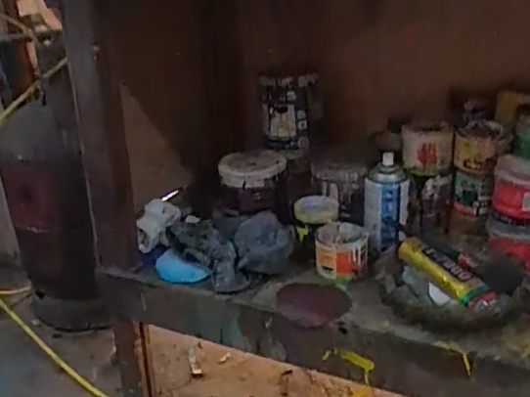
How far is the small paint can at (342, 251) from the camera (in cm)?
79.6
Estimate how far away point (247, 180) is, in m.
0.843
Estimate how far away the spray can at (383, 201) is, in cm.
81.2
